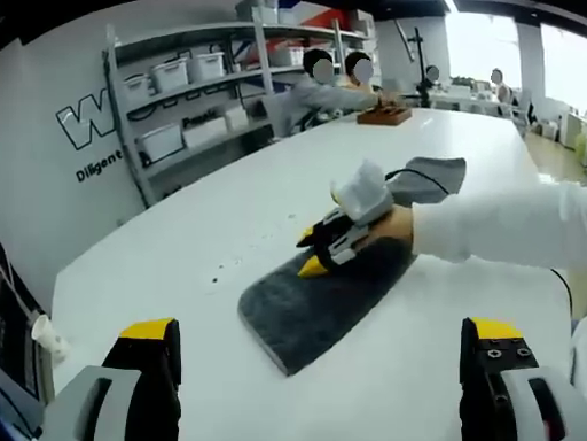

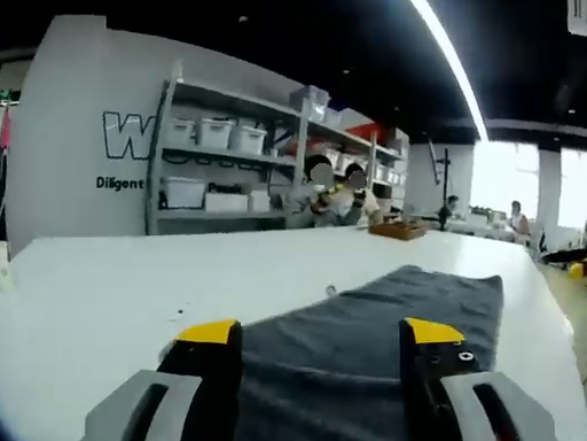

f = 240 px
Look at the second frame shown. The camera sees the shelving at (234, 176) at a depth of 284.7 cm.
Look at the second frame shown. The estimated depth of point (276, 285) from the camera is 52.0 cm.
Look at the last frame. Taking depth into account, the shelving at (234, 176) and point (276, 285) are 251.4 cm apart.
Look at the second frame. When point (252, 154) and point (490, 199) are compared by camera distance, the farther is point (490, 199).
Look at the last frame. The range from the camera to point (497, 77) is 220.6 cm.
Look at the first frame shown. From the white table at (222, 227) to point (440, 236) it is 47.6 cm.
